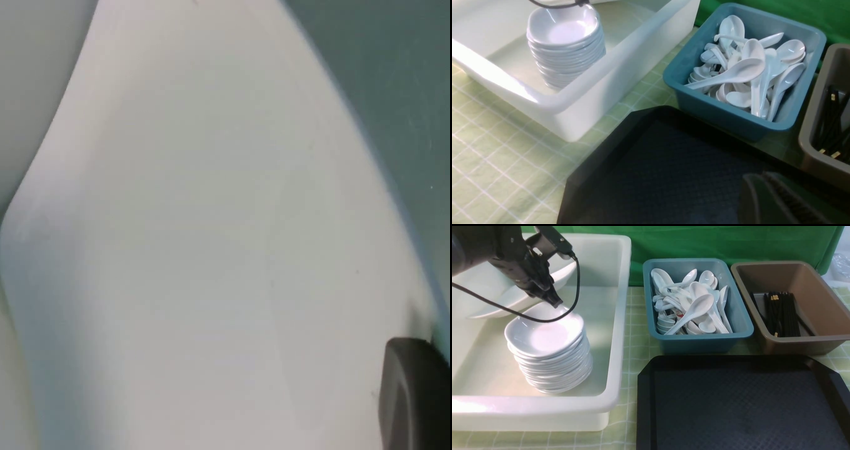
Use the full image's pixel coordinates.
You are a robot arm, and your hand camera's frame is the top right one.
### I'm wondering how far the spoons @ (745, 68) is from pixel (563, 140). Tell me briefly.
Straight line: 13.7 inches.

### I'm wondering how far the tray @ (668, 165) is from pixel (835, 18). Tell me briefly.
Straight line: 17.3 inches.

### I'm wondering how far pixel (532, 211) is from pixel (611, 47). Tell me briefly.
Straight line: 16.7 inches.

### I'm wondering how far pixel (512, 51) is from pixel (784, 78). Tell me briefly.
Straight line: 23.5 inches.

